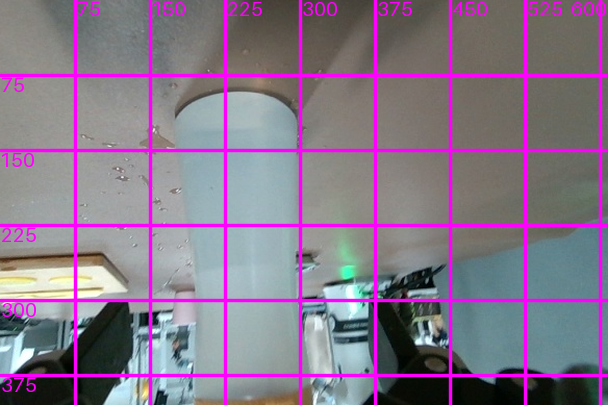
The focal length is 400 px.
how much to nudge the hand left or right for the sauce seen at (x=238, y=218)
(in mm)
7 mm to the left
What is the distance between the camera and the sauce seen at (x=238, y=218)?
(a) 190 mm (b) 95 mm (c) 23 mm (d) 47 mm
a
